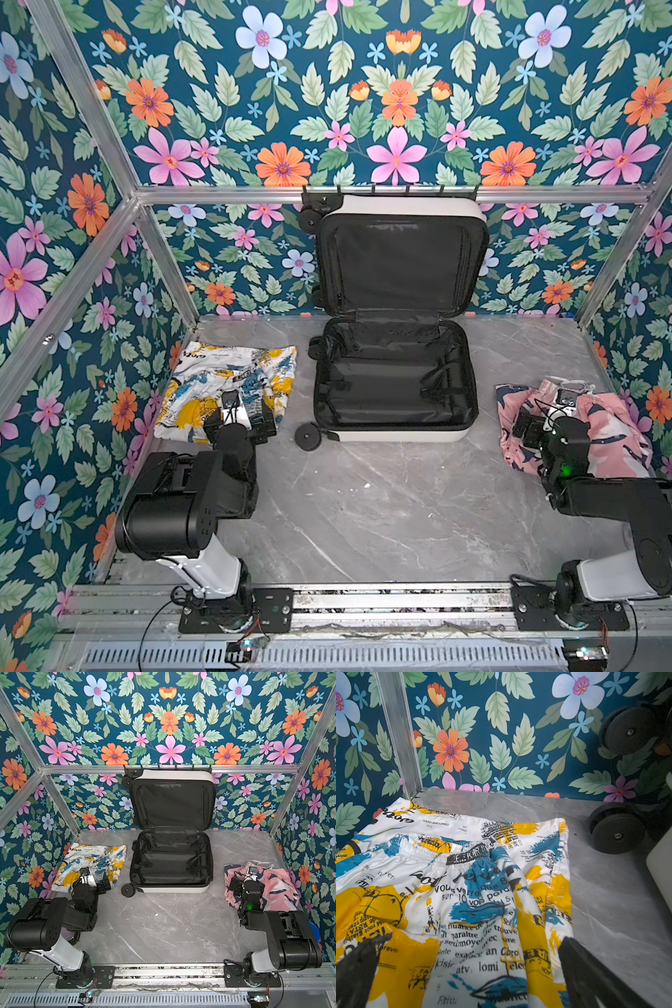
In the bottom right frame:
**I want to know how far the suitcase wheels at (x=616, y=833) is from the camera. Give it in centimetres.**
Approx. 28.8cm.

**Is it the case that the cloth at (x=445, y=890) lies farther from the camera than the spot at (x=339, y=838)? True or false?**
False.

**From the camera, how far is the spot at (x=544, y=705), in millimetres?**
Approx. 374mm.

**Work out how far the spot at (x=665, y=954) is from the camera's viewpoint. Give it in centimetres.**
Approx. 20.2cm.

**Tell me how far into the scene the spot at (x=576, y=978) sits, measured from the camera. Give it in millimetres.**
Approx. 88mm.

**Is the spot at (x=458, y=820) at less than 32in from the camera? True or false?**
True.

